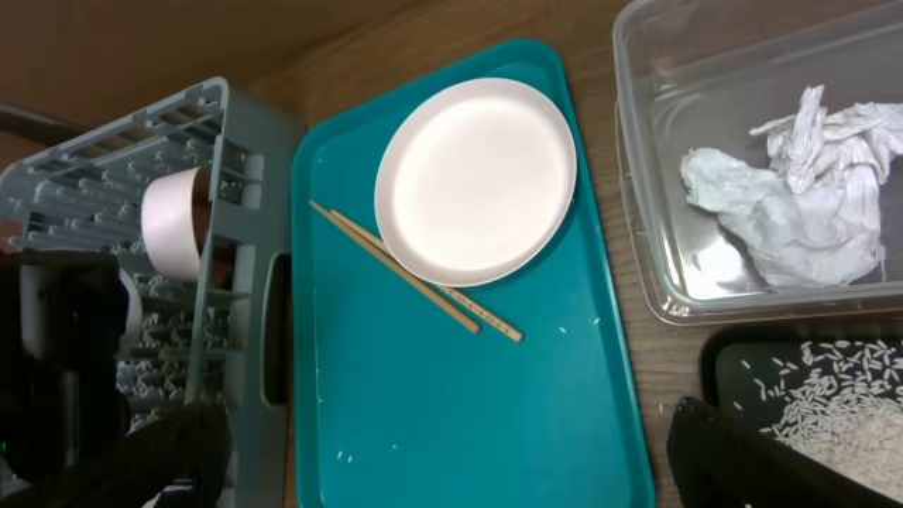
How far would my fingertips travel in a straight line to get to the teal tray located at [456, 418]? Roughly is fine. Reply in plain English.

It measures 0.30 m.

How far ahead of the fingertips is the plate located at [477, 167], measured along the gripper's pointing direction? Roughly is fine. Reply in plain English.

Still 0.33 m.

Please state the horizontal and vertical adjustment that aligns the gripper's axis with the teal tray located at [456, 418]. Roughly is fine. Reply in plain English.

Shift 0.01 m right and 0.21 m down.

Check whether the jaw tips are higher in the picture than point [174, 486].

Yes.

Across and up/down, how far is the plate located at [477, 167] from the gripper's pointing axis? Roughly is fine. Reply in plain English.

The gripper should go 0.02 m right and 0.03 m down.

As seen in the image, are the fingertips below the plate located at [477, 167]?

Yes.

